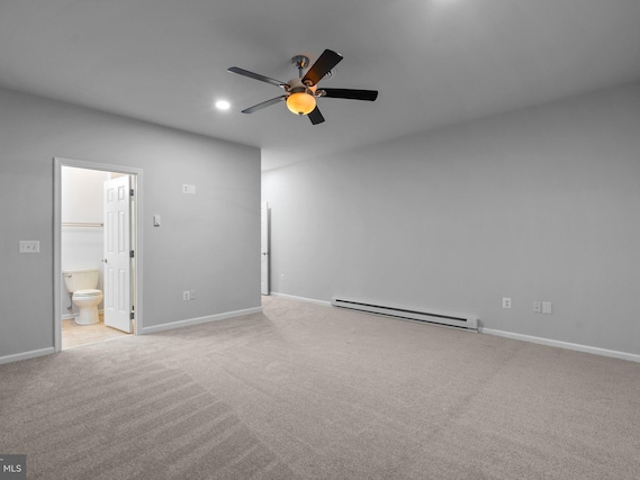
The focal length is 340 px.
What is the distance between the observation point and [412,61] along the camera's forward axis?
9.29 ft

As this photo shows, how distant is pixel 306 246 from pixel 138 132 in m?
3.31

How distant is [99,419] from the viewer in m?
2.11

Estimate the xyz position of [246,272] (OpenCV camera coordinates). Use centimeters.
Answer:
(-115, 51, 519)

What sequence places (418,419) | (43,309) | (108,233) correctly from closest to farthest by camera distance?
(418,419)
(43,309)
(108,233)

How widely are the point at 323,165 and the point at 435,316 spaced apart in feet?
10.2

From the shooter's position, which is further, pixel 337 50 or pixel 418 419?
pixel 337 50

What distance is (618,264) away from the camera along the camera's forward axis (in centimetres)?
343

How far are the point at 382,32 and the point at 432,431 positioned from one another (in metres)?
2.68

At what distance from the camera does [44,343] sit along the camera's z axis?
3.30 meters

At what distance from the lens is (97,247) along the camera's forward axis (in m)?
5.23

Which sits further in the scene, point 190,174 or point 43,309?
point 190,174

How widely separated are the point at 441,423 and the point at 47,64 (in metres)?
4.05

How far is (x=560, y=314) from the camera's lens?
12.2 ft

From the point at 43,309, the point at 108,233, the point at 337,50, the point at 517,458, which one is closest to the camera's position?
the point at 517,458

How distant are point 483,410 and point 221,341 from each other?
2.66 meters

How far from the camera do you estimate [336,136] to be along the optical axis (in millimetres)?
4875

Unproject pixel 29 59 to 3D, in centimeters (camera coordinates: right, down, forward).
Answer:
(-234, -146, 262)

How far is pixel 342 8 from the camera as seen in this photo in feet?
7.07

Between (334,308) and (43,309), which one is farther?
(334,308)

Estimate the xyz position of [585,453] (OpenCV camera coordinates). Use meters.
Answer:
(1.45, 1.17, 1.89)

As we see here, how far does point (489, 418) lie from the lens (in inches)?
87.7

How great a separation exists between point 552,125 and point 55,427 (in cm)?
514
